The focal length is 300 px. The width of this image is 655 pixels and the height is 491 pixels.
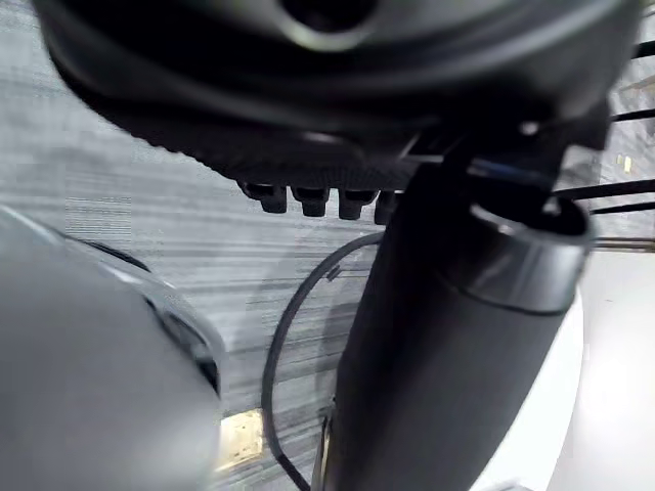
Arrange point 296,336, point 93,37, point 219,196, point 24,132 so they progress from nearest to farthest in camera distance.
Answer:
point 93,37
point 24,132
point 219,196
point 296,336

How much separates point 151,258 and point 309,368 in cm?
47.1

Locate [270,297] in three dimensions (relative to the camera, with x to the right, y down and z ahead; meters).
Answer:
(-0.165, 0.080, 0.734)

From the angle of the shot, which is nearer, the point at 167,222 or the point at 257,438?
the point at 167,222

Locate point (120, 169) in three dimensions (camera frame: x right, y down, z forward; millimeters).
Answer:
(-381, -165, 534)

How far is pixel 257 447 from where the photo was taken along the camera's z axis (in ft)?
2.504

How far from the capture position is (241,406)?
0.725m

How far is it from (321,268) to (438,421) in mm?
759

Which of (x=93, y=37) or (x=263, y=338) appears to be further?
(x=263, y=338)

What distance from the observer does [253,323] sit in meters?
0.718

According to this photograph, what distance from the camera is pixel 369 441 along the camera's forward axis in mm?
63

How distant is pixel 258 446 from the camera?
765 mm

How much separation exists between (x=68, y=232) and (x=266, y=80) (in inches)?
24.72

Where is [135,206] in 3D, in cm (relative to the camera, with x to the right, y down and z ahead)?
(-36.7, -10.4, 55.4)

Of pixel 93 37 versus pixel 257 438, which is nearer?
pixel 93 37

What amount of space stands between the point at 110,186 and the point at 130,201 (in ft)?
0.119

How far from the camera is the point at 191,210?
609mm

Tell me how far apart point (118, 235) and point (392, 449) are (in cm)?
63.6

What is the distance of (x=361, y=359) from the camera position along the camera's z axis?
6.4 cm

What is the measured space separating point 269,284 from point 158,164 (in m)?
0.330

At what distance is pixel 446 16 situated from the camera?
0.130 feet

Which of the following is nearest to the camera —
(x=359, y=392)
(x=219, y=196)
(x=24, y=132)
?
(x=359, y=392)

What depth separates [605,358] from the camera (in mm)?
877
